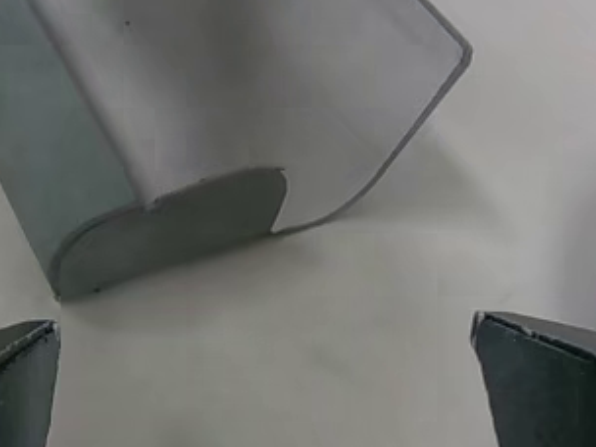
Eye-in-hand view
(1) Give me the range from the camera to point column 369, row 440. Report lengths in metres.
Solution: Point column 369, row 440 sits about 0.163 m away.
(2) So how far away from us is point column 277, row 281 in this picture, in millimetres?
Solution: Its depth is about 180 mm.
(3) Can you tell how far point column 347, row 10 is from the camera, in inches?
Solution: Maybe 7.6 in.
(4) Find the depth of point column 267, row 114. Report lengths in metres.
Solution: That's 0.209 m.
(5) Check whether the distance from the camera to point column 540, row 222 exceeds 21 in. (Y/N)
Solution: N
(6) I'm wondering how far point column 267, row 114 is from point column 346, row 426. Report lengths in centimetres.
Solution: My estimate is 8.7 cm.
